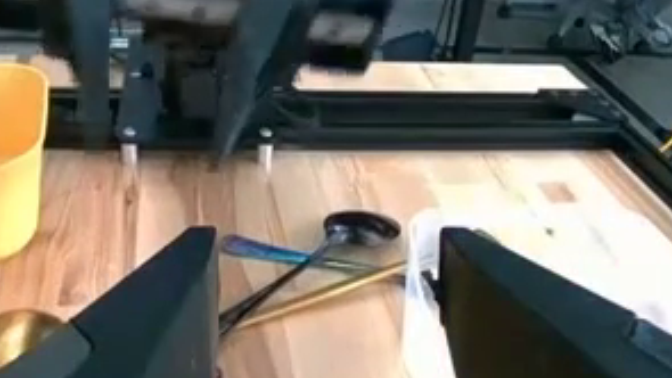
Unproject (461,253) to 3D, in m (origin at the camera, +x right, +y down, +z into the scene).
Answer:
(0.016, 0.008, 0.099)

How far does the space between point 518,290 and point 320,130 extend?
0.53m

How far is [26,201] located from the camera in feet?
1.44

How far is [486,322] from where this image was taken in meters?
0.09

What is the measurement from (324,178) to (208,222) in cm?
10.6

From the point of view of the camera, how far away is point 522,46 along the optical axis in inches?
123.93

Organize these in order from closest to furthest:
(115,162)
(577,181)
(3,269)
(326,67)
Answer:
(326,67)
(3,269)
(115,162)
(577,181)

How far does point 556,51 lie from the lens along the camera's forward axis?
3120 millimetres

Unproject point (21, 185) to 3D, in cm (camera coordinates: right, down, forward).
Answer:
(-18.7, -0.2, 42.6)

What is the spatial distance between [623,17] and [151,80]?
288.3 cm

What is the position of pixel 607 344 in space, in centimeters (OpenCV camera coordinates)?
(2.5, 1.4, 7.3)

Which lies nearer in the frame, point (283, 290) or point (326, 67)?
point (326, 67)

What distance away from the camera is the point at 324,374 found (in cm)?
40.8

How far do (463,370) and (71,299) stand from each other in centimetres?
37.5

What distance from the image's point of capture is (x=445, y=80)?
74.0cm

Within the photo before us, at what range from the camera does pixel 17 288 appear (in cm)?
43.1

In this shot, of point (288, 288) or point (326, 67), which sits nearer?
point (326, 67)

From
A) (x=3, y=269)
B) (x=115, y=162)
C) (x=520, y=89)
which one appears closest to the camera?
(x=3, y=269)

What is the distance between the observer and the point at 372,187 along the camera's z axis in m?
0.57

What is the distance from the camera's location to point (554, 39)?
10.224 ft

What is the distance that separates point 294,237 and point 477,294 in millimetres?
415

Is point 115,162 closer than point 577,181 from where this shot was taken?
Yes

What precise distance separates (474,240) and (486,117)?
58.1 cm
